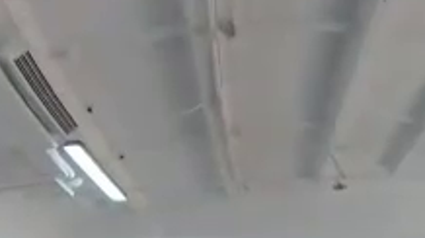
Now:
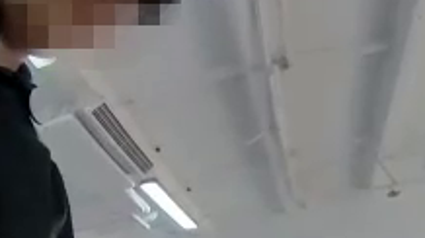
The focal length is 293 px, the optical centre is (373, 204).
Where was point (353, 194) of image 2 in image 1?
[298, 182]
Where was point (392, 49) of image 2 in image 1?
[353, 32]
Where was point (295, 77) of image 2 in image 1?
[244, 47]
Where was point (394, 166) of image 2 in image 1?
[345, 158]
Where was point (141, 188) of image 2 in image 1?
[64, 150]
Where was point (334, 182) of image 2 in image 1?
[279, 167]
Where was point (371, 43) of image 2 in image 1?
[330, 22]
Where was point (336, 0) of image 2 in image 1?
out of view
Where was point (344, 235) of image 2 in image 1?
[283, 224]
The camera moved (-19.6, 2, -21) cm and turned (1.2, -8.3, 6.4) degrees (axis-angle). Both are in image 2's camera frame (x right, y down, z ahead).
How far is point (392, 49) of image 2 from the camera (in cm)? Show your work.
In image 1: (353, 32)
Lens distortion: too large to triangulate
Depth by eye: about 290.2 cm
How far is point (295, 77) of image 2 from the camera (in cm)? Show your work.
In image 1: (244, 47)
Lens distortion: too large to triangulate
Depth by eye: about 282.6 cm
